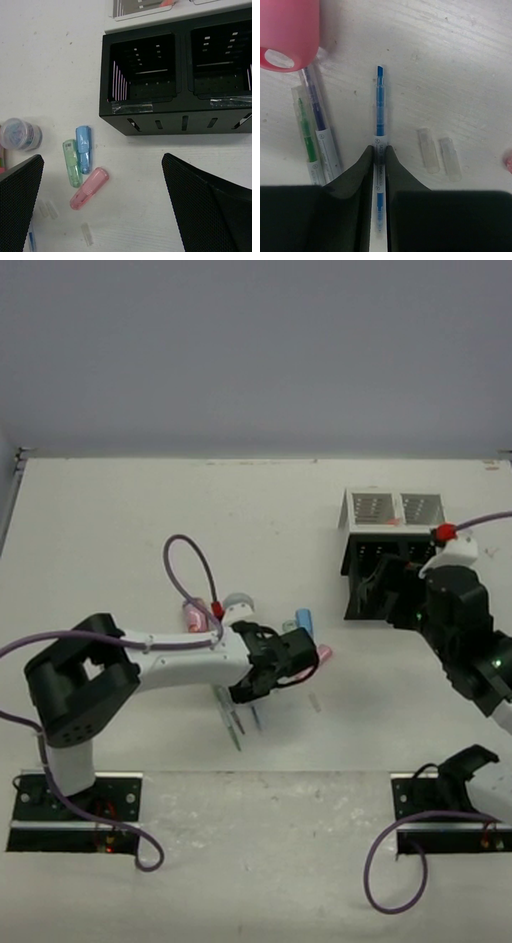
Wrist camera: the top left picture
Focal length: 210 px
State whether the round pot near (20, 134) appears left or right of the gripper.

Left.

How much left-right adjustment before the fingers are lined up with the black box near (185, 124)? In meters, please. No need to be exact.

Right by 0.10 meters.

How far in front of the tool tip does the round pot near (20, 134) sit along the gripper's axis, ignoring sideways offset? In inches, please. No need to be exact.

6 inches.

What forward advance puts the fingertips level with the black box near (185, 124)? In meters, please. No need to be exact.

0.09 meters.

